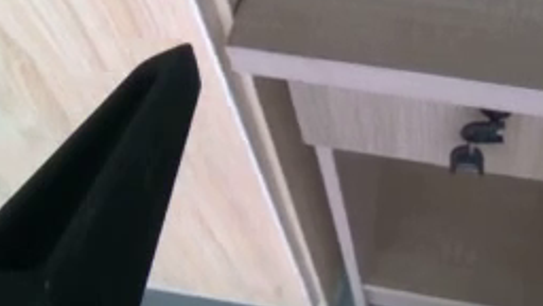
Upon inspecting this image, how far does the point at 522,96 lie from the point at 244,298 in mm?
731

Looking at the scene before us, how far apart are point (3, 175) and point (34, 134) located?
14.9cm

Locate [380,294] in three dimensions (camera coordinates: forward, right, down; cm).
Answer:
(98.9, 15.7, 19.9)

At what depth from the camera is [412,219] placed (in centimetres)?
99.1

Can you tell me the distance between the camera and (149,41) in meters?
0.477

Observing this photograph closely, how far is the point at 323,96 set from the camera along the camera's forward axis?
498 millimetres

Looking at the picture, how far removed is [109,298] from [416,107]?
391mm

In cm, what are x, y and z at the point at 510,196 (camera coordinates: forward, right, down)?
(97.9, 34.7, 6.6)

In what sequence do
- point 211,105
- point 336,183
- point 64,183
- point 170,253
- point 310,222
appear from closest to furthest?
1. point 64,183
2. point 211,105
3. point 336,183
4. point 310,222
5. point 170,253

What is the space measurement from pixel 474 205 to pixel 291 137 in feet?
1.488

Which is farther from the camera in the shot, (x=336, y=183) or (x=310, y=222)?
(x=310, y=222)

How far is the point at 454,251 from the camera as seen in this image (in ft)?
3.161

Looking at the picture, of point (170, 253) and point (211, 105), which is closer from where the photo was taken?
point (211, 105)

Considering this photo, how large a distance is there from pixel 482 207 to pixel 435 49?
2.009 feet

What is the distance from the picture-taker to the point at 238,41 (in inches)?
17.83

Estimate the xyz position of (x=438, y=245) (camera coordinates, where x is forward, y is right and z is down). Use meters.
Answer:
(0.972, 0.236, 0.132)

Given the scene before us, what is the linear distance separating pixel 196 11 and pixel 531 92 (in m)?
0.210

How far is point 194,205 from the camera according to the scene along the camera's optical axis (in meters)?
0.750

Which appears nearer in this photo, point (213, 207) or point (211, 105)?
point (211, 105)

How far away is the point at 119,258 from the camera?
10.5 cm

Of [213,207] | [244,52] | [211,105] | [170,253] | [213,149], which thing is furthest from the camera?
[170,253]

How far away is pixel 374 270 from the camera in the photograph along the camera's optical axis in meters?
0.973

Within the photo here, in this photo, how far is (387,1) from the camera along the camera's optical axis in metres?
0.449
